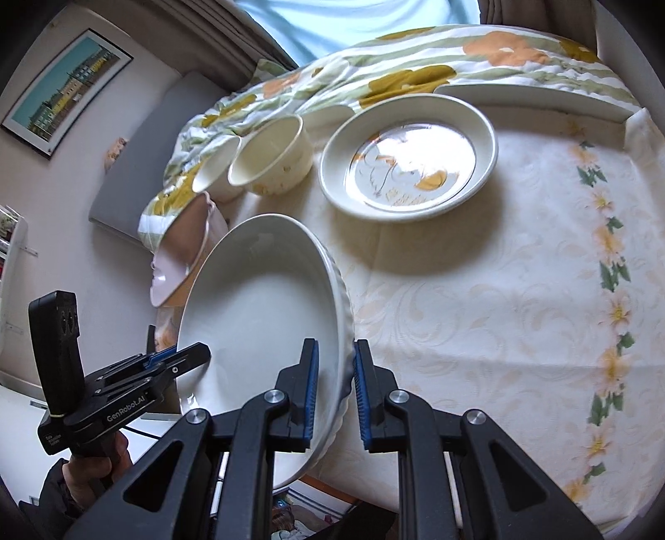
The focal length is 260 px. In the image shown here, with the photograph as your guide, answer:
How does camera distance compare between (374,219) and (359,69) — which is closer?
(374,219)

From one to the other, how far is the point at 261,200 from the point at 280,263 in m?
0.189

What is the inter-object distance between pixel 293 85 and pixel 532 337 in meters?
1.137

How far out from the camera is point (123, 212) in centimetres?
82.1

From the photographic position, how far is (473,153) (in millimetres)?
190

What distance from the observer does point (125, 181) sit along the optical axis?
0.809 metres

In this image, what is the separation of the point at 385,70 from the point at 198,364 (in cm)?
90.1

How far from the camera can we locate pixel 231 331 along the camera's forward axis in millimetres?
185

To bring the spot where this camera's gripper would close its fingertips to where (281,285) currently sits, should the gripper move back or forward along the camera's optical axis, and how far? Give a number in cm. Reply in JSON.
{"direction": "forward", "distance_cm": 3.9}

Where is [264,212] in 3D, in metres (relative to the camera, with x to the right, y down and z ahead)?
(-0.088, -0.091, 0.308)

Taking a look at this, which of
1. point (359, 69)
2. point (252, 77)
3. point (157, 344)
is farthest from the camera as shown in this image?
point (252, 77)

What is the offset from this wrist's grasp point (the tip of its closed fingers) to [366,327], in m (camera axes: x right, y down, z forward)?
(0.024, -0.003, 0.062)

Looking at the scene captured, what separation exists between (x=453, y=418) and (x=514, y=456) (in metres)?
0.027

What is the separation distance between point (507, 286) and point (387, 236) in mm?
106

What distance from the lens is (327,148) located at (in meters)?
0.244

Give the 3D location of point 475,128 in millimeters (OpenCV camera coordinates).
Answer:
(132, -145, 178)

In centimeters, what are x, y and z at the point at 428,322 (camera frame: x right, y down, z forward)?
(6.7, 2.8, 17.1)

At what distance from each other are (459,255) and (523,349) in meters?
0.084

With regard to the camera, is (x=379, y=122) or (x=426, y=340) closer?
(x=426, y=340)

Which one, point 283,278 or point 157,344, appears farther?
point 157,344

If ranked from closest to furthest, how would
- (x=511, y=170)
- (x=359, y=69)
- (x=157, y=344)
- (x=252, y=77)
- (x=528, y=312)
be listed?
(x=528, y=312) < (x=511, y=170) < (x=157, y=344) < (x=359, y=69) < (x=252, y=77)

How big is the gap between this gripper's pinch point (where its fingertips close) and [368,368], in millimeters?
40

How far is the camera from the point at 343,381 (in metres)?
0.098

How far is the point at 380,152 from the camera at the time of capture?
24.4cm

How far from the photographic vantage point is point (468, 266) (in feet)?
0.553

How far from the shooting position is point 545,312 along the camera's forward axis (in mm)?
129

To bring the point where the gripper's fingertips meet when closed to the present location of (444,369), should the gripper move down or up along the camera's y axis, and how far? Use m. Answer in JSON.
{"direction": "down", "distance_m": 0.022}
